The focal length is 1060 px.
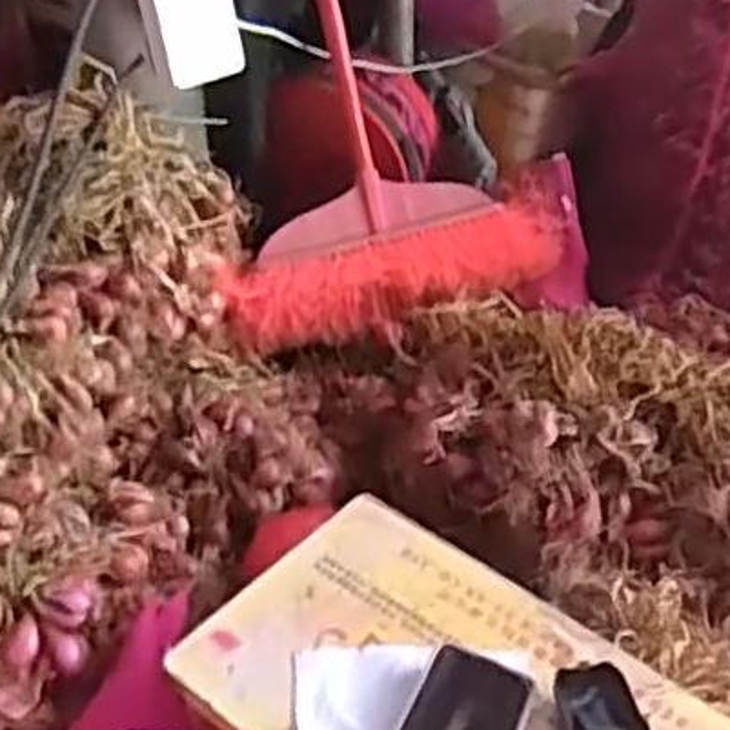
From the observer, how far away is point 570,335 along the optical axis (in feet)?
3.282

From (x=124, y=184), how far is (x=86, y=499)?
0.327 meters

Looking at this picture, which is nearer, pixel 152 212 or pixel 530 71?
pixel 152 212

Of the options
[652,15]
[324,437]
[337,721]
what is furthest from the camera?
[652,15]

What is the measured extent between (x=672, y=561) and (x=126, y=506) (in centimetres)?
47.8

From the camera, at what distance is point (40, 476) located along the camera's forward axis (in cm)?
88.6

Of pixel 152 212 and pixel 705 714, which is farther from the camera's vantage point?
pixel 152 212

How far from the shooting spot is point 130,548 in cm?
91.2

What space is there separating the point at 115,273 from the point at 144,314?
0.159 ft

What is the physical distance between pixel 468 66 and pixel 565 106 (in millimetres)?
190

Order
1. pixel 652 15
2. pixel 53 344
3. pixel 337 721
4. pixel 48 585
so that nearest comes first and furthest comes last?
1. pixel 337 721
2. pixel 48 585
3. pixel 53 344
4. pixel 652 15

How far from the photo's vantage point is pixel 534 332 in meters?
1.028

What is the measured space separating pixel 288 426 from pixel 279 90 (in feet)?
1.505

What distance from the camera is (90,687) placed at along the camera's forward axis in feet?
2.804

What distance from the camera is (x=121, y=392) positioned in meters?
0.993

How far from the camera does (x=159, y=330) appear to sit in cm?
106.1

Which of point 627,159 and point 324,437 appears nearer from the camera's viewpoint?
point 324,437

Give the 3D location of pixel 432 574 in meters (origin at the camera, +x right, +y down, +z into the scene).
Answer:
(0.054, 0.167, 0.858)

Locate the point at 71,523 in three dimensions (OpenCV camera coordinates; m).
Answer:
(-0.239, 0.129, 0.885)

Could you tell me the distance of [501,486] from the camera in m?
0.955

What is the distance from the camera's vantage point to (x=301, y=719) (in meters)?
0.750

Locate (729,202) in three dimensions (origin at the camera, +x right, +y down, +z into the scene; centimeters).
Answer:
(48.4, -21.5, 138.8)

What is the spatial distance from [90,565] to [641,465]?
49.3 cm
